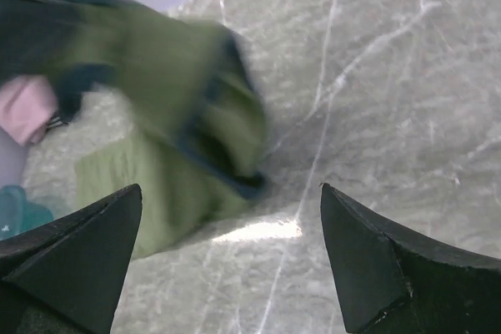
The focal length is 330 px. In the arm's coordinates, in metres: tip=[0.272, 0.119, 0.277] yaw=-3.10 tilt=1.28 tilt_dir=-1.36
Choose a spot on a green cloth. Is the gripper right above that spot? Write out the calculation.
Green cloth: at (126, 33)
Spot straight below the gripper: (358, 244)
Error right in the picture ~ -0.082 m
Error up in the picture ~ 0.122 m
Picture right, in the arm's axes = (cos(yaw), sin(yaw)) = (cos(-3.10), sin(-3.10)) = (-0.999, -0.042)
Picture up, in the arm's axes = (-sin(yaw), cos(yaw)) = (0.042, -0.999)
Move = error right * picture right + error up * picture up = -0.082 * (-0.999, -0.042) + 0.122 * (0.042, -0.999) = (0.087, -0.118) m
Target = tip + move = (0.272, 0.119) + (0.087, -0.118) = (0.359, 0.001) m
Length of the move = sqrt(0.087**2 + (-0.118)**2) = 0.147 m
Lined up (within 0.02 m)? 0.147 >= 0.02, so no
